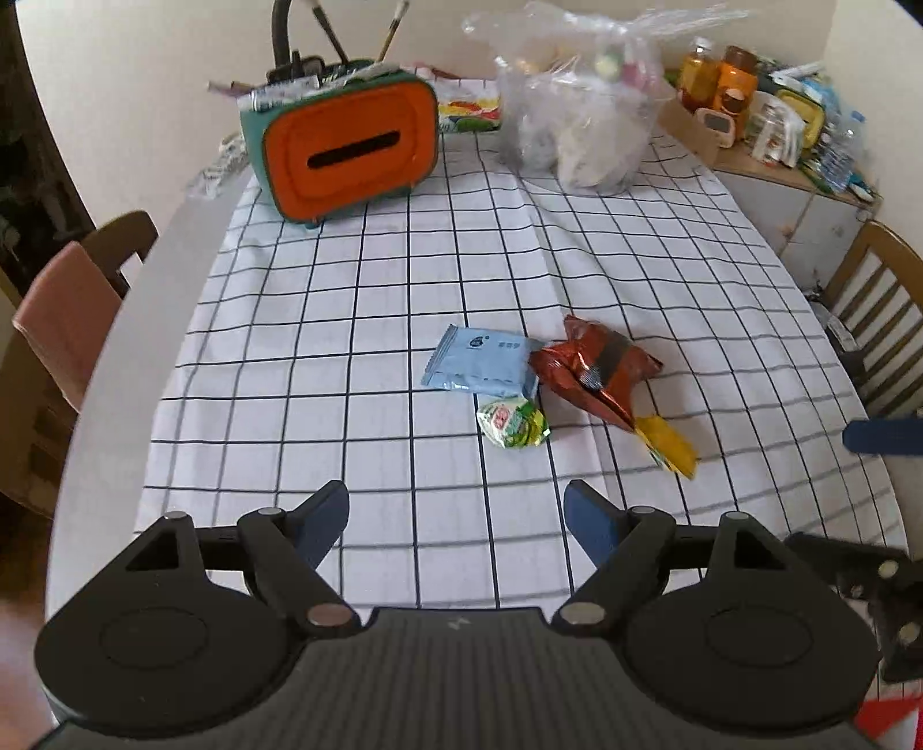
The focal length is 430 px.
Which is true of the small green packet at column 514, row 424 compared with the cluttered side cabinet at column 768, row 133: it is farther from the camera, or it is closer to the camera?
closer
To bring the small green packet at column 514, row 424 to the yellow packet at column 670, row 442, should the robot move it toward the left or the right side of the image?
right
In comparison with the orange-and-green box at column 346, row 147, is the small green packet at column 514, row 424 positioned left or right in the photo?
right
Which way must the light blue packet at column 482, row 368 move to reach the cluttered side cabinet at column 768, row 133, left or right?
right
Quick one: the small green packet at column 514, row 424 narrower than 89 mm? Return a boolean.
True
